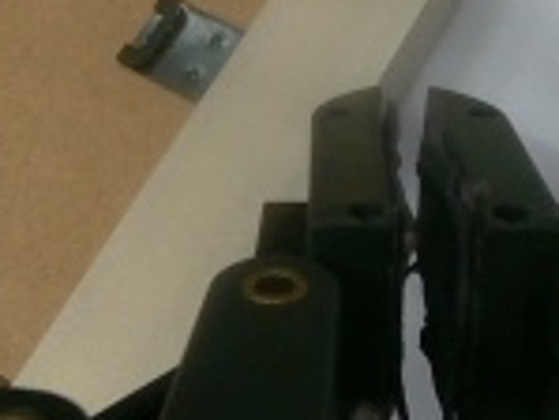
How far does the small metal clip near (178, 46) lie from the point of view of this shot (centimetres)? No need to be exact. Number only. 12
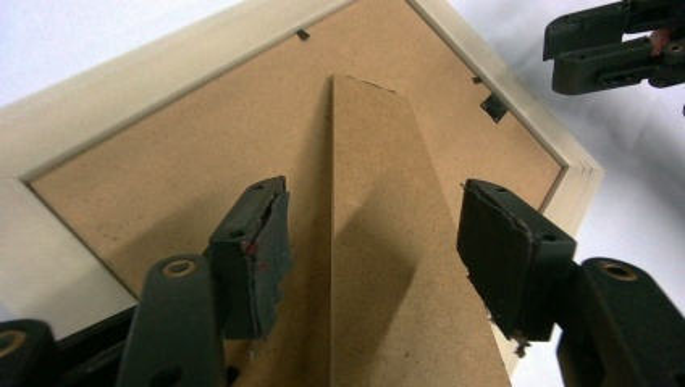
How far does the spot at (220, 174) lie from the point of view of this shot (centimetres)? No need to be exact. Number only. 13
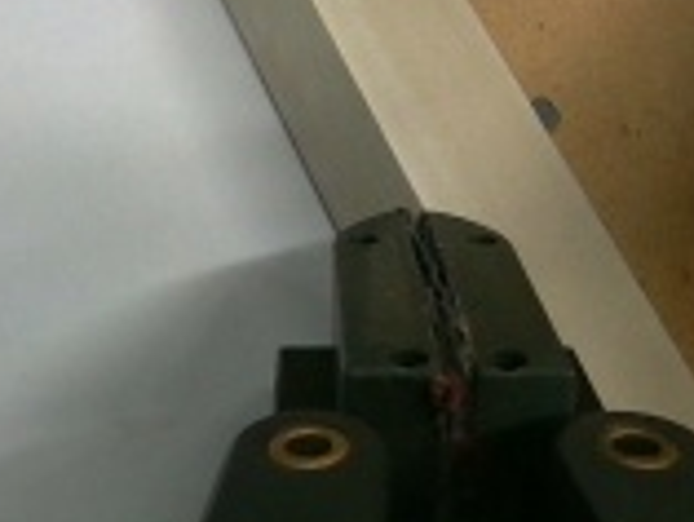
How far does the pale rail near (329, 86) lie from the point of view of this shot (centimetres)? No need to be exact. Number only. 11
